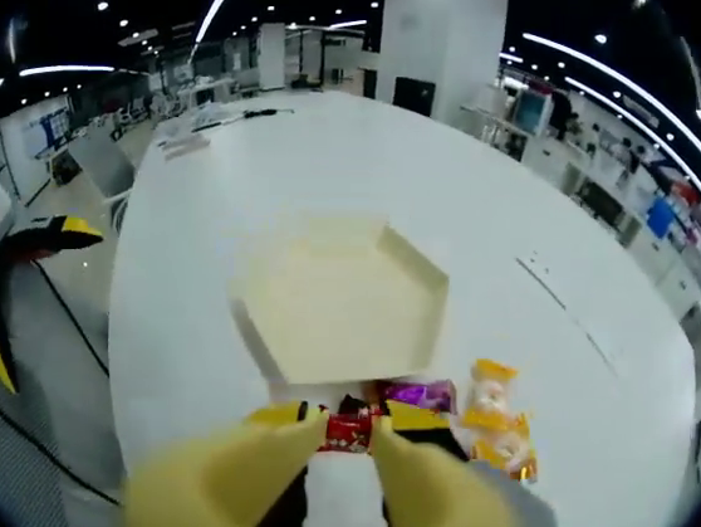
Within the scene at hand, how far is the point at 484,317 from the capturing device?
0.916 ft

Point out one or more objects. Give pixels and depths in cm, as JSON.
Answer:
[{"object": "bench", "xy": [324, 179], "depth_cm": 48.4}, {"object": "cream hexagonal tray", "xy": [331, 308], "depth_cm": 26.6}, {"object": "purple packet", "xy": [418, 394], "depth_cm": 18.9}]

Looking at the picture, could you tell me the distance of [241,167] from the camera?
51.6cm

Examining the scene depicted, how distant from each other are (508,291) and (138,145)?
18.475 feet

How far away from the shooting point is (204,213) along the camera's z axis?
1.266ft

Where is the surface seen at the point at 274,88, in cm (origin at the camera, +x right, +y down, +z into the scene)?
(-177.3, -424.7, 516.5)

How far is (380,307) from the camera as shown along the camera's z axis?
0.271 metres

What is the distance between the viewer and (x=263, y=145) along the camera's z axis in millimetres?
624

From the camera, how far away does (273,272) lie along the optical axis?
286 mm

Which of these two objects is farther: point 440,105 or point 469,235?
point 440,105

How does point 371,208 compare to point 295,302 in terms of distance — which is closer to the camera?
point 295,302

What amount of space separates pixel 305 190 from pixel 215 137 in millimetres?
514

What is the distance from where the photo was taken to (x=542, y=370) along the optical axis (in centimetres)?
22.8

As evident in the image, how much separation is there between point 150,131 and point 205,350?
6401 mm

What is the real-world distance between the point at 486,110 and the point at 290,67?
17.148 ft

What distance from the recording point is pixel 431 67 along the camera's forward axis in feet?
6.883

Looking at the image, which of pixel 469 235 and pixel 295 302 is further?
pixel 469 235

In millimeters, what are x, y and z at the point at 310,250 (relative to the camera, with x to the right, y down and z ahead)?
(-48, -15, 318)
